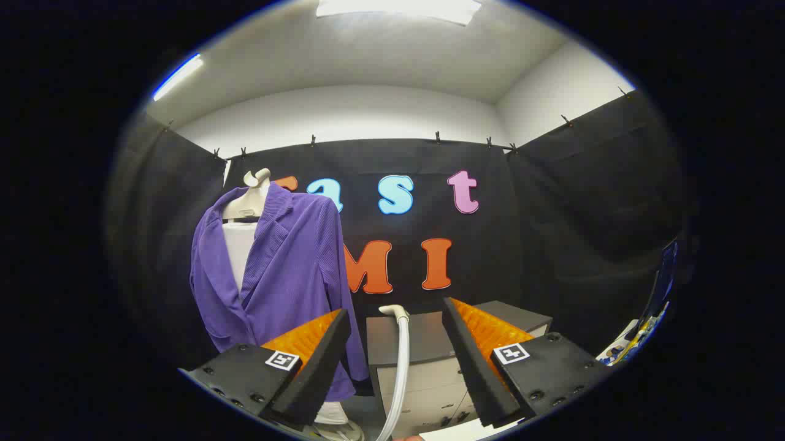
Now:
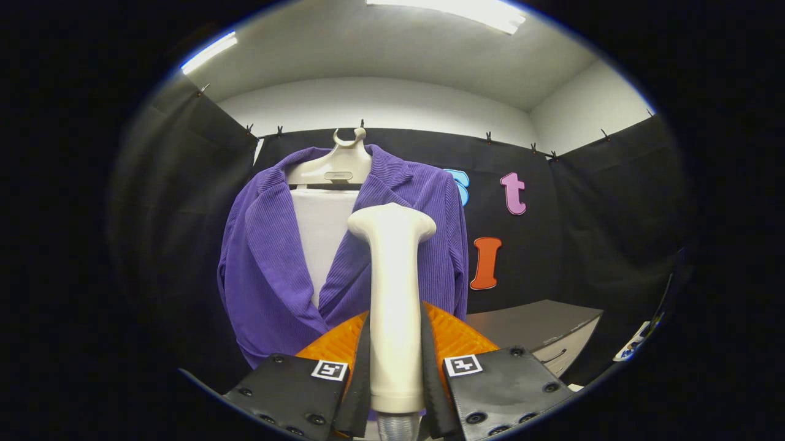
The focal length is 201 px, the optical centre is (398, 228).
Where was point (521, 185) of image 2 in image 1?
[472, 182]
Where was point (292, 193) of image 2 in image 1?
[223, 227]
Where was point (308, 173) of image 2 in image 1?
[233, 210]
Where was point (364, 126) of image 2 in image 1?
[315, 141]
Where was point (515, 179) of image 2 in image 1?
[465, 177]
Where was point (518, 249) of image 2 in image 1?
[472, 248]
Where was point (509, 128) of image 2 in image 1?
[470, 123]
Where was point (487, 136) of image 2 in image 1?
[436, 136]
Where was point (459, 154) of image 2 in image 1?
[404, 158]
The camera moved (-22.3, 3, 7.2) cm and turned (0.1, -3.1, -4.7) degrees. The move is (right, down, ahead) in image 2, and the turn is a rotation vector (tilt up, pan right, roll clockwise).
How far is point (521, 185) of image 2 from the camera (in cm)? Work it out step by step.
In image 1: (472, 182)
Lens distortion: too large to triangulate
Depth by eye ≈ 105.5 cm
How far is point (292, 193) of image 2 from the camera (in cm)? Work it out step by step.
In image 1: (223, 227)
Lens distortion: too large to triangulate
Depth by eye ≈ 30.4 cm
